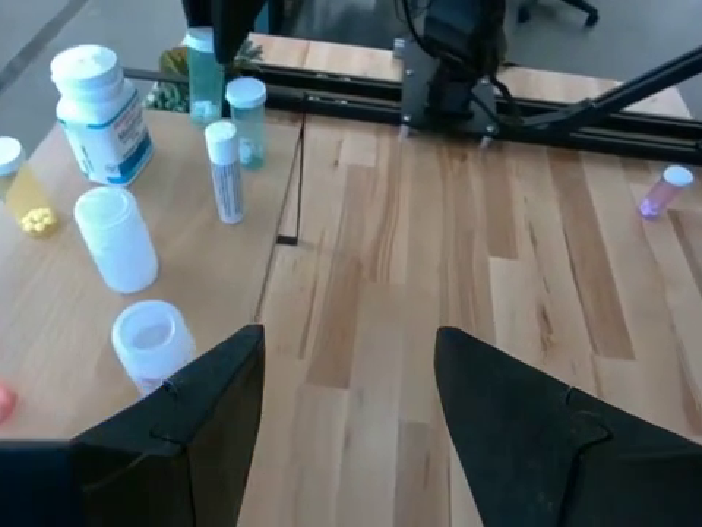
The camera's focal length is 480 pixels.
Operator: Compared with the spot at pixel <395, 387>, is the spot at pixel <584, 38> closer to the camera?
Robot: no
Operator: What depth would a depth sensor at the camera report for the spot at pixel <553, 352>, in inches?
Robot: That's 18.1 inches.
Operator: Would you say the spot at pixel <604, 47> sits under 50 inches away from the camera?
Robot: no
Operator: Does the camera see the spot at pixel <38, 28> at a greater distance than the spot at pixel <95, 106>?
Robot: yes
